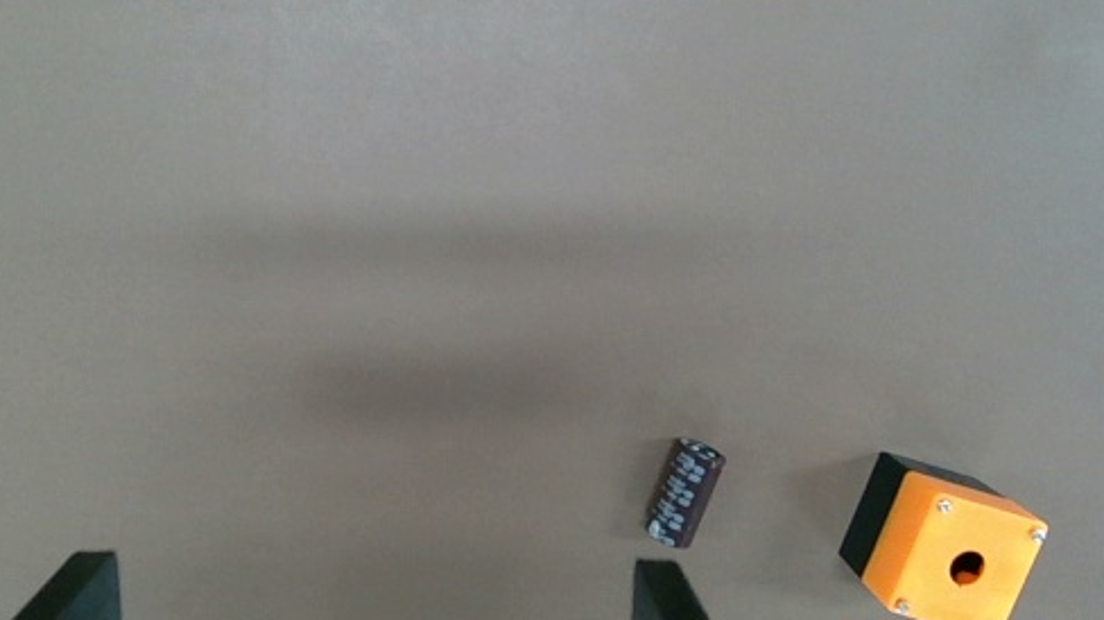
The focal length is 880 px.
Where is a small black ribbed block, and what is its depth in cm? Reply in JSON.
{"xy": [684, 489], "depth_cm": 53.0}
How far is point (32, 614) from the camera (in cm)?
12.4
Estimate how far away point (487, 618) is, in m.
0.57
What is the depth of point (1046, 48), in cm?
51.0
